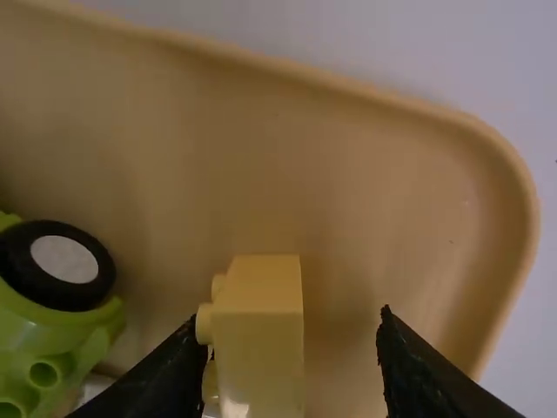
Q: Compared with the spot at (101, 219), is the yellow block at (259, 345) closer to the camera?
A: yep
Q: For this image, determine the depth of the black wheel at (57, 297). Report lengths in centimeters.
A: 8.1 cm
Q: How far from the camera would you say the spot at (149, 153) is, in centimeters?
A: 9.0 cm
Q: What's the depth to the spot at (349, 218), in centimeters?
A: 9.4 cm
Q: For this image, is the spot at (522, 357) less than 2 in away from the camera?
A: nope
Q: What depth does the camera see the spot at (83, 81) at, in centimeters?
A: 8.6 cm
